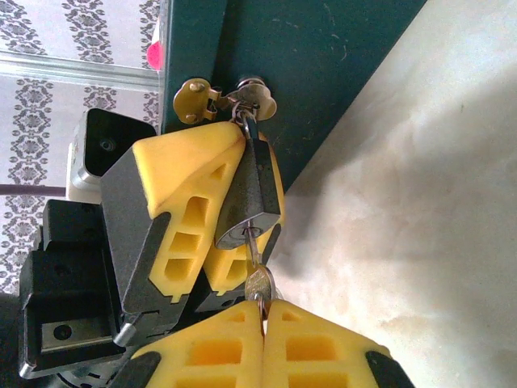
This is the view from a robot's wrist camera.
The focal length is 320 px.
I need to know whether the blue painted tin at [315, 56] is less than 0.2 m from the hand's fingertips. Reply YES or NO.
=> YES
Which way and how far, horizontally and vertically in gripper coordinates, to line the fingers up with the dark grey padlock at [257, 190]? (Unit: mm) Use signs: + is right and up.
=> (-1, 31)
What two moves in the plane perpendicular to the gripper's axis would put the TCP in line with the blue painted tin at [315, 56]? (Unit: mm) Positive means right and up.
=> (19, 69)
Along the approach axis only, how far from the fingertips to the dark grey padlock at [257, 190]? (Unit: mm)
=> 22
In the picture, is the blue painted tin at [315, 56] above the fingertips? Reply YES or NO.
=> YES
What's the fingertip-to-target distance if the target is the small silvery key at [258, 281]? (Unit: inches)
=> 0.4
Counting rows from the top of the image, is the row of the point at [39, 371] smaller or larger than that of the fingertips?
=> larger
